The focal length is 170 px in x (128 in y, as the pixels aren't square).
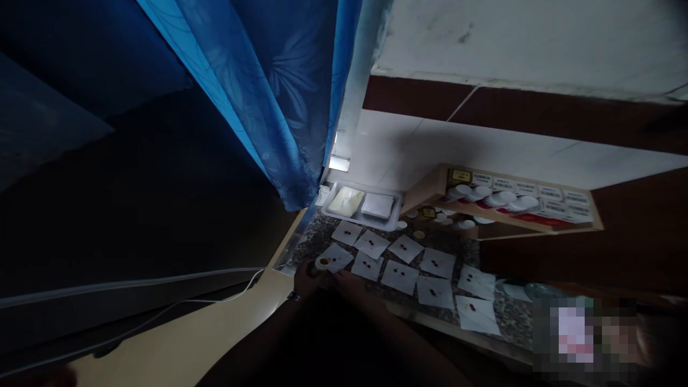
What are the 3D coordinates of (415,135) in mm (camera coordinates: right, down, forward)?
(153, -170, 405)

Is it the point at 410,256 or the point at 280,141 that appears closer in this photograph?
the point at 280,141

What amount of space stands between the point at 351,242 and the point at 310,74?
0.604m

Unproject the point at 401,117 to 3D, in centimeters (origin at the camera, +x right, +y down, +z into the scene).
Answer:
(11.1, -20.3, 36.2)

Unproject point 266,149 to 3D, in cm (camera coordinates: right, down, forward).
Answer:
(-20.1, -14.9, 41.7)

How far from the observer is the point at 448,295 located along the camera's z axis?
0.575 m

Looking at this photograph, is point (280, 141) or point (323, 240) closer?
point (280, 141)

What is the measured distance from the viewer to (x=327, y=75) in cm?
24.1

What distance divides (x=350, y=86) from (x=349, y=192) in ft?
1.355

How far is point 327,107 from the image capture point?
301mm

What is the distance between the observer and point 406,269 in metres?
0.597

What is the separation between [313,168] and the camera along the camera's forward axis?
0.493 metres

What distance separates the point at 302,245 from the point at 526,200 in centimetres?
61.2

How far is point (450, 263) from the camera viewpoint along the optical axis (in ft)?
2.050

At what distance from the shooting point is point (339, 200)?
0.628 metres

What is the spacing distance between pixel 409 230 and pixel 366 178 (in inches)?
11.77

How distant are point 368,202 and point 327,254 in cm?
28.8

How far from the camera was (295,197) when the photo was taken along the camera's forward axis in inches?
30.71

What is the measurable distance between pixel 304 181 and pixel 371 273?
50.1cm

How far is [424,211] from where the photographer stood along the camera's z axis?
638 mm
